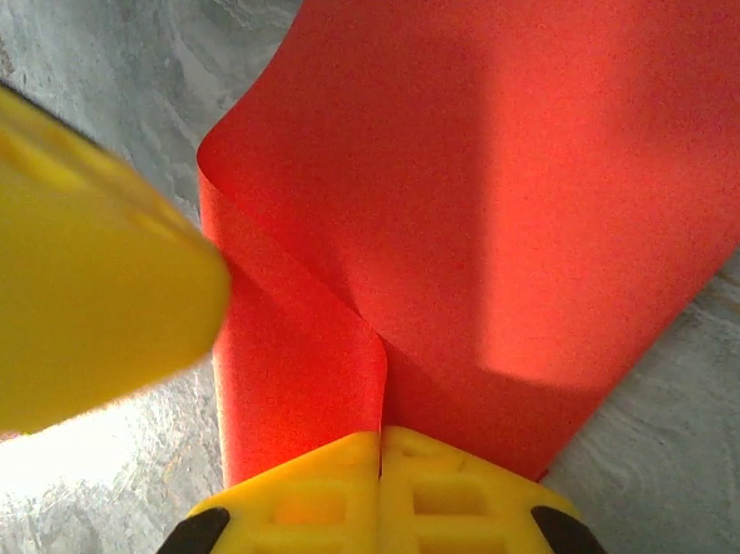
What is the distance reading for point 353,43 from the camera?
0.324 feet

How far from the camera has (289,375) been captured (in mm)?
106

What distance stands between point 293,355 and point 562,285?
0.187 ft

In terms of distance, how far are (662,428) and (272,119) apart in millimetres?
95

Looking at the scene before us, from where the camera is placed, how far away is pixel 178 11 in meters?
0.134

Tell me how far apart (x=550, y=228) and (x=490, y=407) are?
0.032 m

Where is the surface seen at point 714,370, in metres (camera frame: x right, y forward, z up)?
(0.049, 0.068, -0.013)

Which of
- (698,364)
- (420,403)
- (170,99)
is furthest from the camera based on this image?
(170,99)

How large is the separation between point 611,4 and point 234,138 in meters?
0.081

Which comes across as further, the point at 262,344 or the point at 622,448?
the point at 262,344

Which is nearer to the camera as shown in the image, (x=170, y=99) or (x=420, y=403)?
(x=420, y=403)

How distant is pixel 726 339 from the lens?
67 mm

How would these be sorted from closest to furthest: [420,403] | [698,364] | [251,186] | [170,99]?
[698,364] < [420,403] < [251,186] < [170,99]

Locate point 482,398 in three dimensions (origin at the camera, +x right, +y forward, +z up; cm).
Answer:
(2.0, 8.5, -2.1)

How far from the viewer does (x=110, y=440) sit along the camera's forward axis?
0.152 metres

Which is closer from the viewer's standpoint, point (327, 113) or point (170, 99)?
point (327, 113)

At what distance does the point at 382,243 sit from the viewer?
3.73 inches

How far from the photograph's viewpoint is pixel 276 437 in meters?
0.109

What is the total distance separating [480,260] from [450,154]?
0.065ft

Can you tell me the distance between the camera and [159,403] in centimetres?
13.8

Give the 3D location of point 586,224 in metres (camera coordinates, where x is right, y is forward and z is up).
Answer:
(0.034, 0.075, 0.008)

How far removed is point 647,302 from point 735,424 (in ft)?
0.065

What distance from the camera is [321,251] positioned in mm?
103
